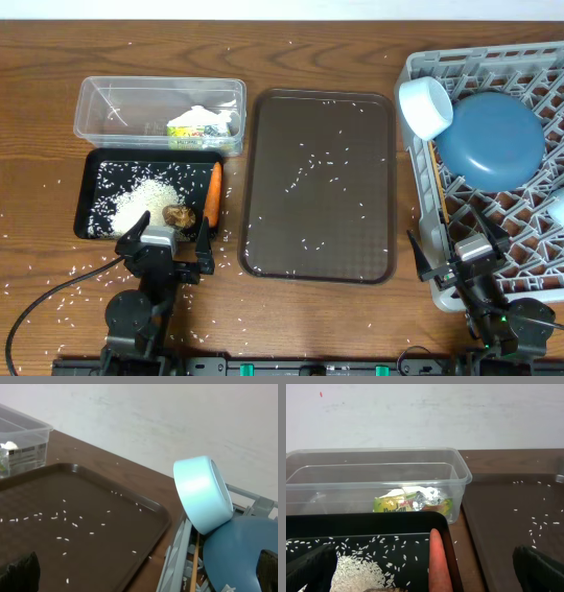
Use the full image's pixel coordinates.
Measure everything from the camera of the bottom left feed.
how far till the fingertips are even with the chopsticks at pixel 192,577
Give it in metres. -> 0.147 m
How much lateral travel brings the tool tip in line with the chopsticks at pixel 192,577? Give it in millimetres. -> right 60 mm
